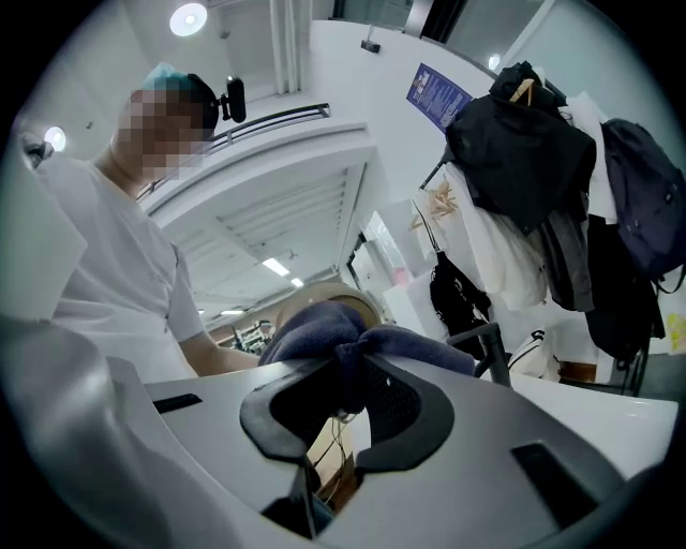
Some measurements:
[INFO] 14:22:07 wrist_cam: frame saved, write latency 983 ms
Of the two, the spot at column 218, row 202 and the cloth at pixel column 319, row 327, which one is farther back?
the spot at column 218, row 202

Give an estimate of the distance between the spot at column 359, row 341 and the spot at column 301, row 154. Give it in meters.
approx. 1.66 metres

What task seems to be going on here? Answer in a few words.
Handling a dark blue-grey cloth

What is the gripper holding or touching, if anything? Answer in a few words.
A dark blue-grey cloth

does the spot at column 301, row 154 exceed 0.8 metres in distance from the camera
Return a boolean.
true

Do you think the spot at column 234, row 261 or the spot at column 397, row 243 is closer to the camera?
the spot at column 397, row 243

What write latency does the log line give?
The log line gives a write latency of 983 ms.

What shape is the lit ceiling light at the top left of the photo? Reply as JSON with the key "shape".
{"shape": "round"}

